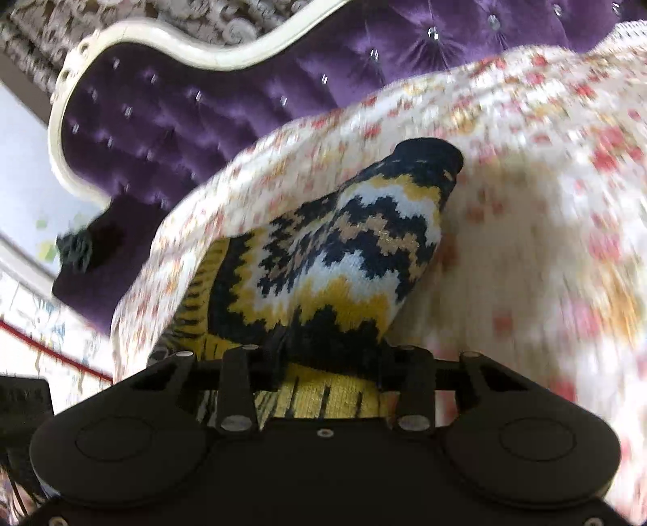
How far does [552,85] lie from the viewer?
0.598ft

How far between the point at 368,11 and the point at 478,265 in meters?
0.36

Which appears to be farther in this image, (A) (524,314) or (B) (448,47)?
(B) (448,47)

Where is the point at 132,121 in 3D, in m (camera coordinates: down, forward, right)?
(-0.312, 0.499, -0.422)

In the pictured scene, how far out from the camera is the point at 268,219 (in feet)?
1.05

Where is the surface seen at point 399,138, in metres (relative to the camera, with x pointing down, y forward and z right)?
(-0.121, 0.266, 0.069)

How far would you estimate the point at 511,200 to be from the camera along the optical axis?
0.16 m

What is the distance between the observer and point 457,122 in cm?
22.9

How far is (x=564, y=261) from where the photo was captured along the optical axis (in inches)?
4.72

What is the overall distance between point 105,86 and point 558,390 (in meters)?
0.82

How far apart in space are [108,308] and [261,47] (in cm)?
60.0

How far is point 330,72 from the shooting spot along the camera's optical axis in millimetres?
386

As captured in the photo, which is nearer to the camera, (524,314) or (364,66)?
(524,314)

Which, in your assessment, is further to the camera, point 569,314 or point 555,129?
point 555,129

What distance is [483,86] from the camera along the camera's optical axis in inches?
9.33

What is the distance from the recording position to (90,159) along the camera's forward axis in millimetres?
519

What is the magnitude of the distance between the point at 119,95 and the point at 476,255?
70.9 centimetres

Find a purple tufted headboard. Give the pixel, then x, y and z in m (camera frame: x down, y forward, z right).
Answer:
[170, 105], at (-0.326, 0.492, -0.318)
